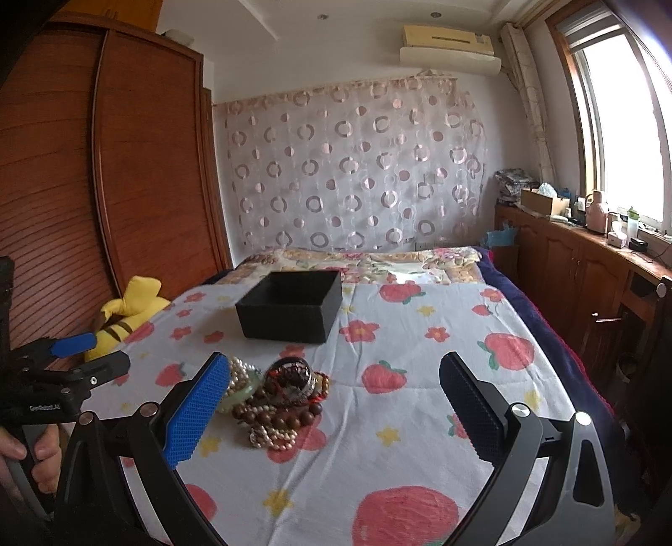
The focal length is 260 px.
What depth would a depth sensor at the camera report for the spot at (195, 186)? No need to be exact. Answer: Around 1.2 meters
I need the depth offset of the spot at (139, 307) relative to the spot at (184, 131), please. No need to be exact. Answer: Around -0.4 meters
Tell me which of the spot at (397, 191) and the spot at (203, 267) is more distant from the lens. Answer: The spot at (397, 191)
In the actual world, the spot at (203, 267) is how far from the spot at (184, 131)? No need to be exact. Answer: Around 0.8 meters
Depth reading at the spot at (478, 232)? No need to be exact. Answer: Around 2.0 meters
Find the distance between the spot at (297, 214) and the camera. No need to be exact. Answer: Around 2.2 meters
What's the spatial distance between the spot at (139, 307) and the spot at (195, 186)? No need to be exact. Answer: Around 0.8 meters
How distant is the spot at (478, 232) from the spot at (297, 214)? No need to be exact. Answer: Around 1.6 meters
